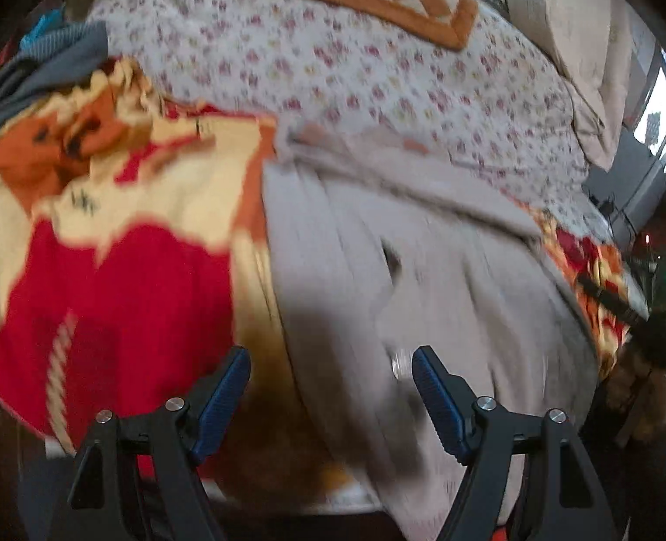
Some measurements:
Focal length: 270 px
How far from the camera would you say pixel (475, 99) is? Use a full sentence.
=> Pixel (475, 99) sits 19.9 inches from the camera.
What is the distance between pixel (333, 80) and pixel (319, 246), measured point to point? Use a full sentence.
=> Pixel (333, 80) and pixel (319, 246) sit about 16.9 inches from each other.
How big is the depth gap between pixel (434, 115) and pixel (277, 219)? Use a full sentence.
=> The camera's distance to pixel (434, 115) is greater than its distance to pixel (277, 219) by 11.4 inches.
farther from camera: pixel (333, 80) or pixel (235, 463)? Use a full sentence.
=> Of pixel (333, 80) and pixel (235, 463), the one farther from the camera is pixel (333, 80).
What's the distance between pixel (235, 463) and pixel (277, 219)? Use a full sentence.
=> Pixel (235, 463) and pixel (277, 219) are 6.3 inches apart.
If I'm looking through this camera, how far away is pixel (319, 246)? Use a full sentence.
=> The camera is separated from pixel (319, 246) by 7.2 inches.
From the camera's point of view, is pixel (260, 341) more than 6.9 inches away? Reply YES or NO.
=> NO
